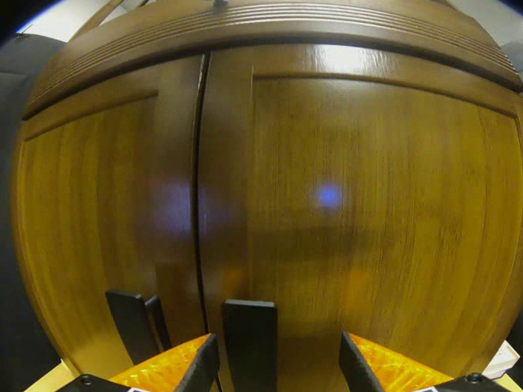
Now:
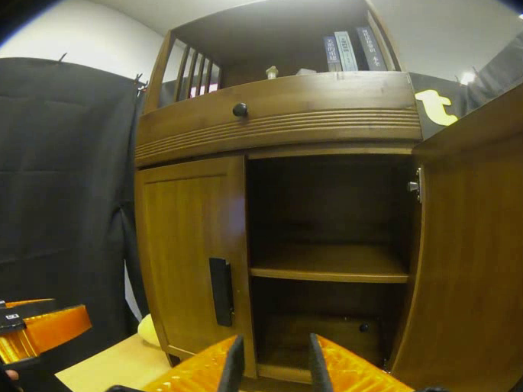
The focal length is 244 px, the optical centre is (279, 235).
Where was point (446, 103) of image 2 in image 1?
hidden
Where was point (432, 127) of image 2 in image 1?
hidden
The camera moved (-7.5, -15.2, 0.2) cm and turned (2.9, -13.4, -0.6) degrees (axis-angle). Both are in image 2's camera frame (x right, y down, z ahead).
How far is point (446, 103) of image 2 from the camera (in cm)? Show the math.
In image 1: hidden, so can't triangulate
Depth by eye ≈ 82.6 cm
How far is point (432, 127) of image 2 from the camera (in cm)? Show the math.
In image 1: hidden, so can't triangulate
Depth by eye ≈ 84.7 cm
